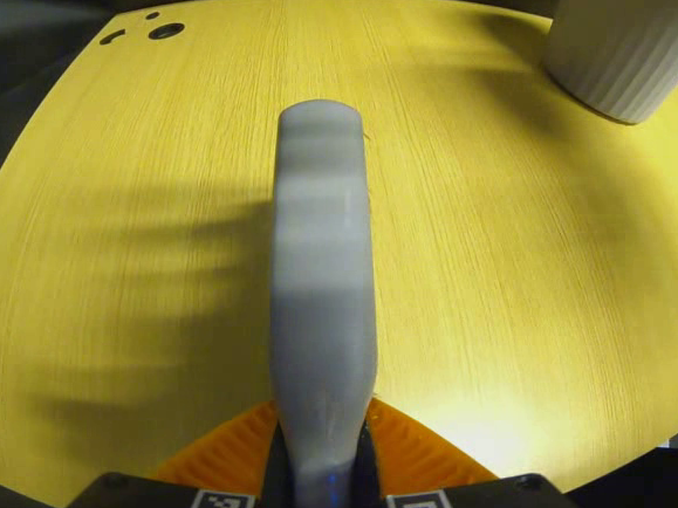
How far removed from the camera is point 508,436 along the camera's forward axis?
200 mm

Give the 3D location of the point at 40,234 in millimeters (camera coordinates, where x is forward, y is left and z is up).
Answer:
(248, 257, 14)

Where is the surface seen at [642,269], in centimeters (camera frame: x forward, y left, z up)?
(26.1, -27.9, -2.3)

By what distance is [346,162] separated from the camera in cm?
12.4

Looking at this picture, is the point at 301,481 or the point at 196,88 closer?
the point at 301,481

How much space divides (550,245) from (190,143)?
323 millimetres

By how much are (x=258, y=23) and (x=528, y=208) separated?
1.425ft

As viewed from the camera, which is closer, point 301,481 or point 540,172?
point 301,481

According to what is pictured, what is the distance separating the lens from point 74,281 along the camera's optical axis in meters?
0.232

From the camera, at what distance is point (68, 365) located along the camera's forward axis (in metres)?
0.201

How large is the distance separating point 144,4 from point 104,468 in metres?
0.726

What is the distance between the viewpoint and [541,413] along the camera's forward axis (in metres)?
0.207

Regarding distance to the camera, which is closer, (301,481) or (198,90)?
(301,481)

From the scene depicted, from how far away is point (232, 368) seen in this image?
0.214 metres

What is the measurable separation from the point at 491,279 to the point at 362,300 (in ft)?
0.579

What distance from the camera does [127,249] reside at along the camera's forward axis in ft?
0.813

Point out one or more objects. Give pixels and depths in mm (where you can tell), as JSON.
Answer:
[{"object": "small grey broom", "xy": [322, 270], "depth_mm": 111}, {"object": "white ribbed garbage bin", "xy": [630, 42]}, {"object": "yellow desktop", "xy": [138, 270], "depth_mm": 241}]

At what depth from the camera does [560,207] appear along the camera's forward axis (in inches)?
11.35
